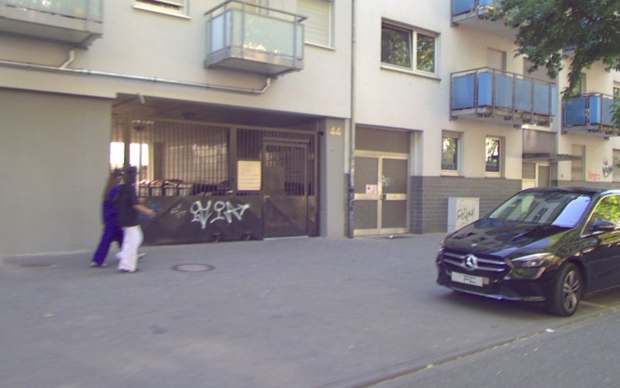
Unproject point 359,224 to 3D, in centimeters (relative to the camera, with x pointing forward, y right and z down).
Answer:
(1527, 139, 80)

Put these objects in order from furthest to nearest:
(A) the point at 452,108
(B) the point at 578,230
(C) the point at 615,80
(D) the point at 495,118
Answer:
(C) the point at 615,80 → (D) the point at 495,118 → (A) the point at 452,108 → (B) the point at 578,230

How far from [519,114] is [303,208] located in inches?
304

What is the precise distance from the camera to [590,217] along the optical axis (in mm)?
7180

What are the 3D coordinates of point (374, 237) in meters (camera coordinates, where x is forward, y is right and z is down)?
(14.39, 1.69, 1.08)

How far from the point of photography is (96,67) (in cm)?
1056

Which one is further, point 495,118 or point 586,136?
point 586,136

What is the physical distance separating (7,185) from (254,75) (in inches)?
214

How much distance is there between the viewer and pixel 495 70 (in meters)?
15.9

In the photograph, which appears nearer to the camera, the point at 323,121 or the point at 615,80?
the point at 323,121

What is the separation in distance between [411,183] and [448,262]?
30.5ft

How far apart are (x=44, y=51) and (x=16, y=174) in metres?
2.16

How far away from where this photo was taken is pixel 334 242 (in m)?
13.0

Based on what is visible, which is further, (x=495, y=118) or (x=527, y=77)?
(x=495, y=118)

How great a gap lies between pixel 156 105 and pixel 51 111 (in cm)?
295

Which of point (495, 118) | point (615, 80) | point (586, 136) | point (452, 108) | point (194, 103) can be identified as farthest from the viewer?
point (615, 80)

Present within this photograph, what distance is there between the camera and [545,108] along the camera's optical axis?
17.4m

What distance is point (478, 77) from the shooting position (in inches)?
633

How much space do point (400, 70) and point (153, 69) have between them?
722 centimetres

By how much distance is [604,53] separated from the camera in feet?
45.8

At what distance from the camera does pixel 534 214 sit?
28.5 ft

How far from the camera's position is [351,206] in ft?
47.6

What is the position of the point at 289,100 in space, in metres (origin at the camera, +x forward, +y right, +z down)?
(13.11, -0.47, -2.10)
